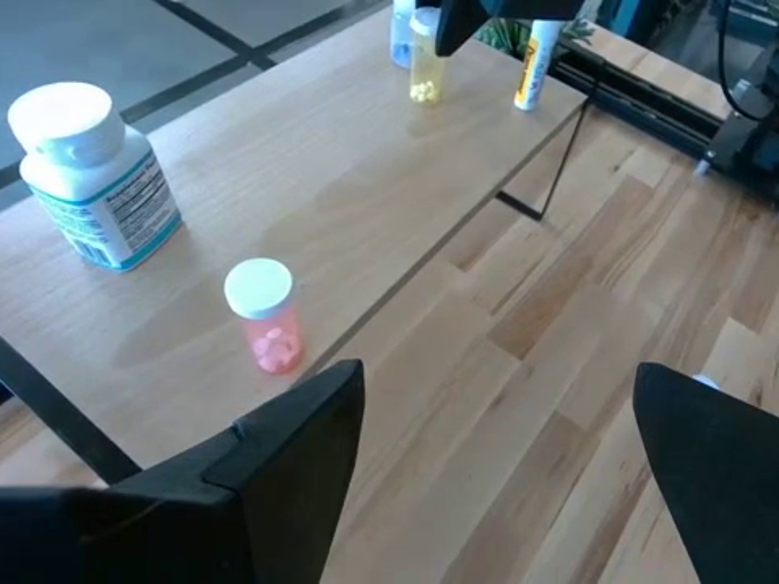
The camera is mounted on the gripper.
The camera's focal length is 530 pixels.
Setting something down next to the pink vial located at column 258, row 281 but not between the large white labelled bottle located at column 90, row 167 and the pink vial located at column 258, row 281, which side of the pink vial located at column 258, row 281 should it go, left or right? right
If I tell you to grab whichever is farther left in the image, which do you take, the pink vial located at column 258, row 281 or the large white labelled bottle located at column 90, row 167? the large white labelled bottle
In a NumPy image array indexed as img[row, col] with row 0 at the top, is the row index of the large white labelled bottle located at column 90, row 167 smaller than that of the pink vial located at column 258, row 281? yes
